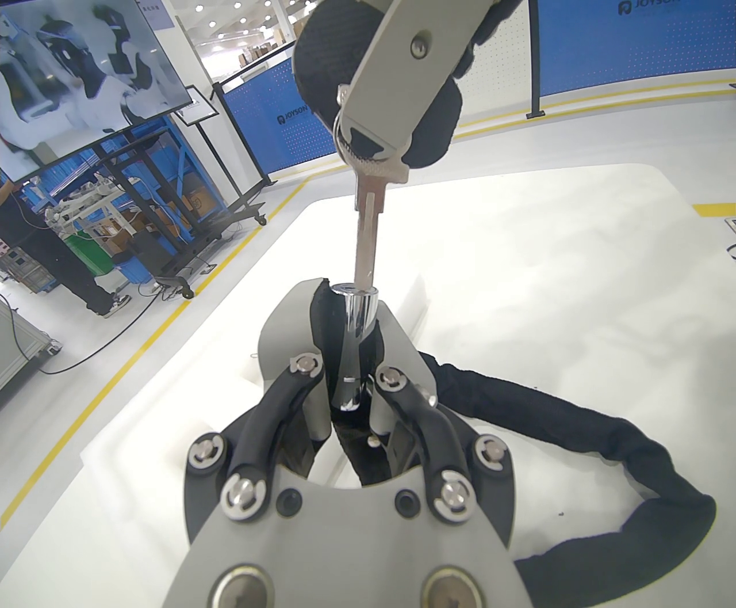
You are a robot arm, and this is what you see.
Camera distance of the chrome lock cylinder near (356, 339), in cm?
Around 10.6 centimetres.
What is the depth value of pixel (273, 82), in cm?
Around 263.1 centimetres.
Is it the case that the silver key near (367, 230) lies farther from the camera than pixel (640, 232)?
No.
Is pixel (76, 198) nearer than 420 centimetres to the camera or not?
Yes.
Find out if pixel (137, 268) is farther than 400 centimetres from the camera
No.
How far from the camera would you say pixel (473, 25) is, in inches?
Around 2.5 inches.
